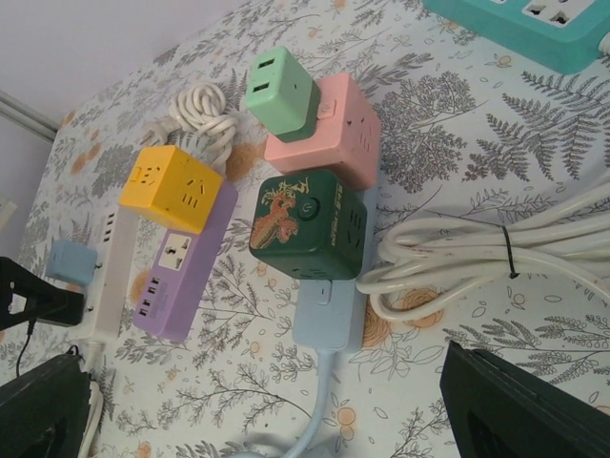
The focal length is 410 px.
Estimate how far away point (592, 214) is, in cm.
23.3
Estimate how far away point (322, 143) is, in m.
0.26
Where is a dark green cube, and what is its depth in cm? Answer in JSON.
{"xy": [306, 240], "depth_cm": 23.9}
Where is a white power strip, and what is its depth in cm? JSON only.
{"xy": [115, 229], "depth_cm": 47.3}
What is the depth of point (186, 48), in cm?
59.9
